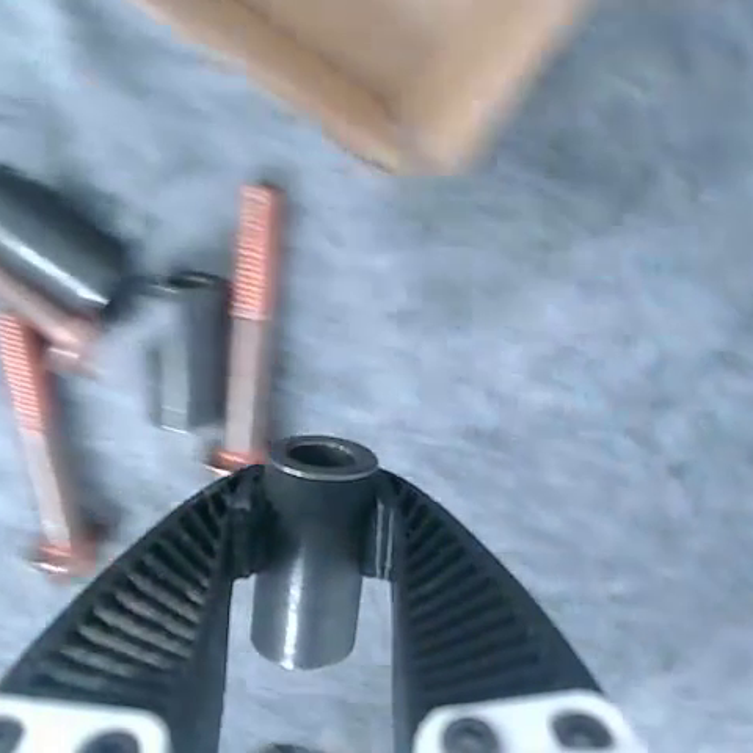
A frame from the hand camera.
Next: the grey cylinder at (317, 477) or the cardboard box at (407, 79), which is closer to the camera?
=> It looks like the grey cylinder is nearer.
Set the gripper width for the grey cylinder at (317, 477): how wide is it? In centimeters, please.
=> It measures about 1.5 cm.
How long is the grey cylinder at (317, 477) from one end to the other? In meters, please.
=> I'd put the grey cylinder at (317, 477) at 0.038 m.
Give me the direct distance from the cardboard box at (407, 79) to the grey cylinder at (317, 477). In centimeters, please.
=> Looks like 8.8 cm.
